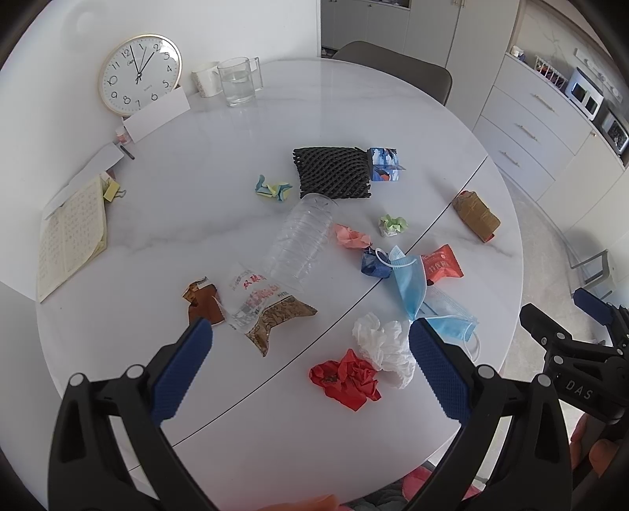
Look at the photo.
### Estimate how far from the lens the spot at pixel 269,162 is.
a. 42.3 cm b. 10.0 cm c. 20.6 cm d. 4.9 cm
a

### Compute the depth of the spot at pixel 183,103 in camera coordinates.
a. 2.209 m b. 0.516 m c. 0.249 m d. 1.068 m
b

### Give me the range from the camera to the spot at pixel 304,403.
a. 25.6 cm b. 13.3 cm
a

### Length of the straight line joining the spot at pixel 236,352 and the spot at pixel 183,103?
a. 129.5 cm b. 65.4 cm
b

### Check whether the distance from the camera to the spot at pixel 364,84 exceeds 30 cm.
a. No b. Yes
b

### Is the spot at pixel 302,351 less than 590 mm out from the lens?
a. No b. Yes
b

